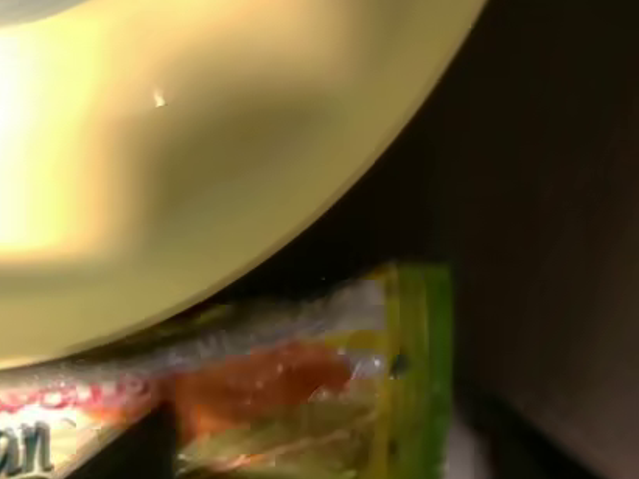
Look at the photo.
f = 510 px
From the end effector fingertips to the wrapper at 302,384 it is 0.9 inches.
